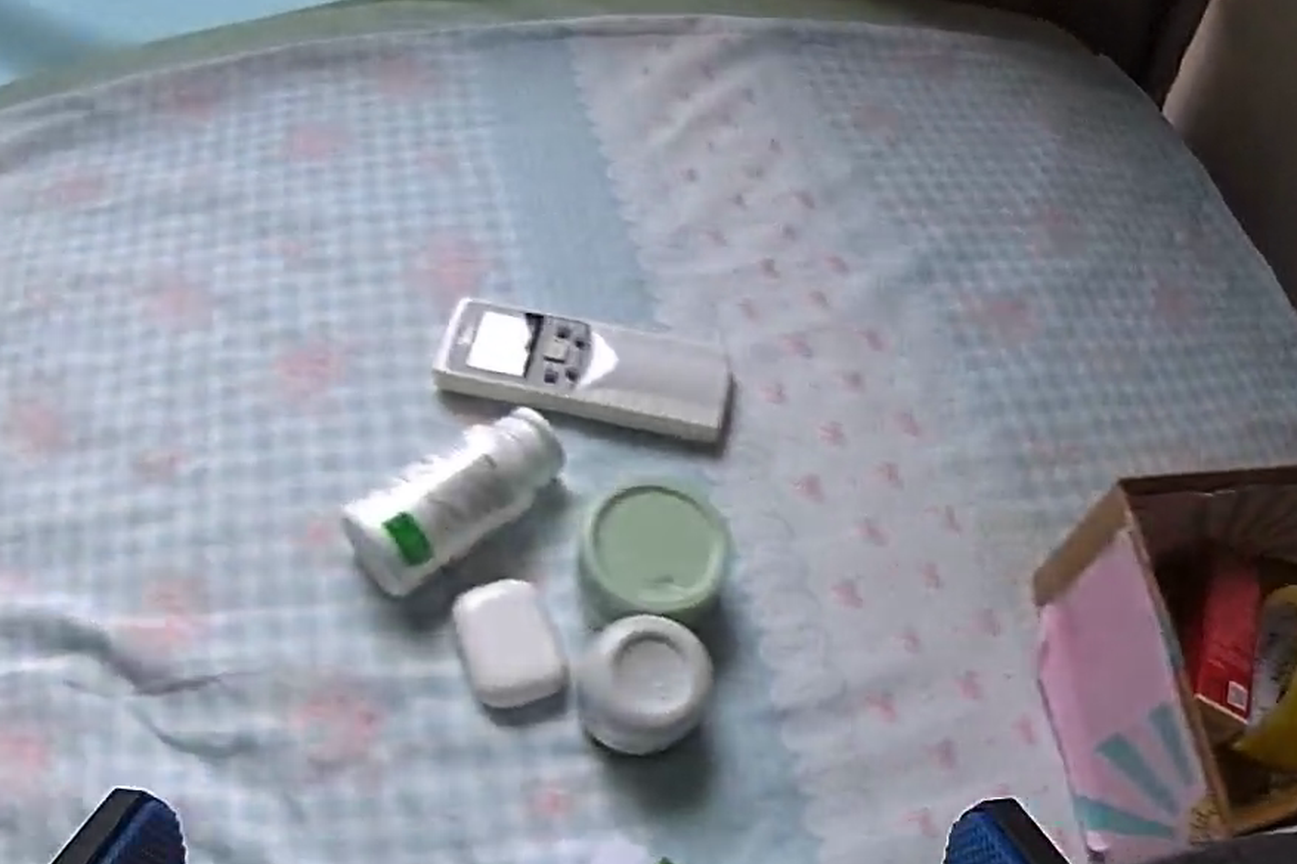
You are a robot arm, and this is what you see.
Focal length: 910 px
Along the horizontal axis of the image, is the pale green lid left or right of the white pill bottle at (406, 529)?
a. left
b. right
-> b
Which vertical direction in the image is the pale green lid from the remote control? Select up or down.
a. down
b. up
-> a
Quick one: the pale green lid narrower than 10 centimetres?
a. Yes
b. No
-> a
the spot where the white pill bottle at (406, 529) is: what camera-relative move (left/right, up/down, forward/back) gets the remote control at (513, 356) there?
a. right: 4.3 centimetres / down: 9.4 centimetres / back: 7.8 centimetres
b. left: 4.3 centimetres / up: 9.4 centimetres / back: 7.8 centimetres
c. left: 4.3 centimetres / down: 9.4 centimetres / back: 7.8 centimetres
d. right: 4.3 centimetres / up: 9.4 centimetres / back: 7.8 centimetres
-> c
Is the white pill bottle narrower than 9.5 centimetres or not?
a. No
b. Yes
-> b
